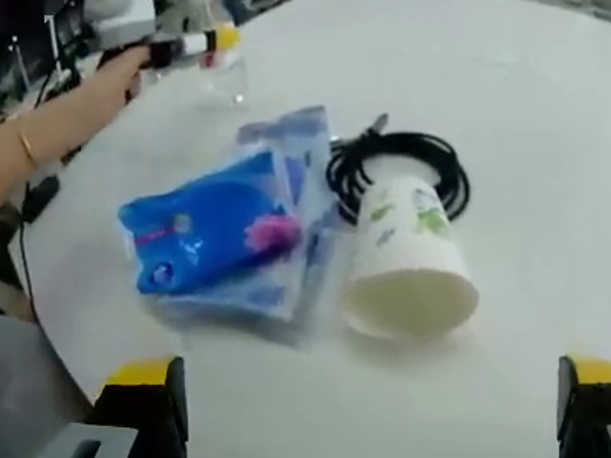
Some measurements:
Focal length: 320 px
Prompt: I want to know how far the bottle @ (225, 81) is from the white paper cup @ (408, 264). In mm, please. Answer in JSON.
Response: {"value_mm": 379}

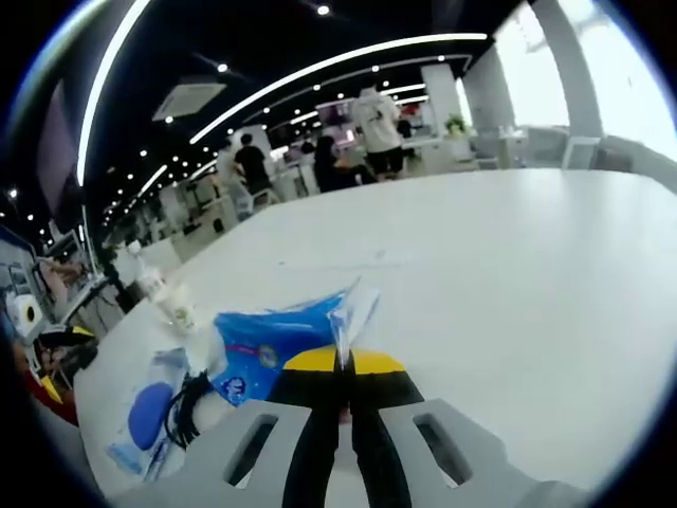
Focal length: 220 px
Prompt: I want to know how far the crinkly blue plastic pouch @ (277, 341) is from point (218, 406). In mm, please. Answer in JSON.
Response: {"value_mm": 140}

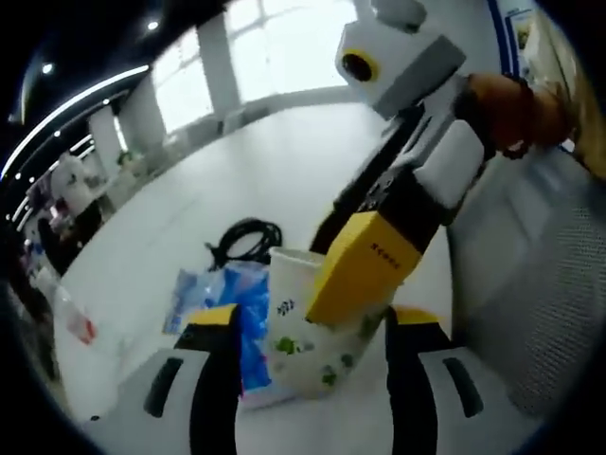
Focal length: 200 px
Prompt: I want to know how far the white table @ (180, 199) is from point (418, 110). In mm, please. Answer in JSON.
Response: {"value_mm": 607}

